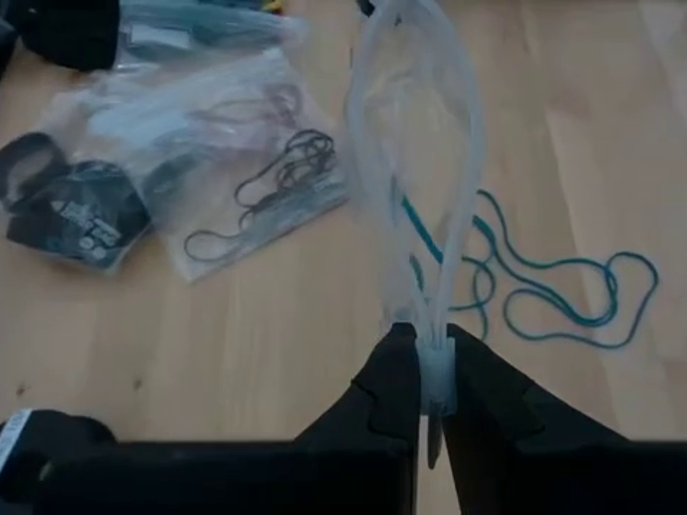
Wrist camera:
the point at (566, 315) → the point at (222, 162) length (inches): 11.1
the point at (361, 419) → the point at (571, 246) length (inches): 13.0
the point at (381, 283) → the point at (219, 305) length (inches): 4.5
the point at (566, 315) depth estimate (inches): 12.5
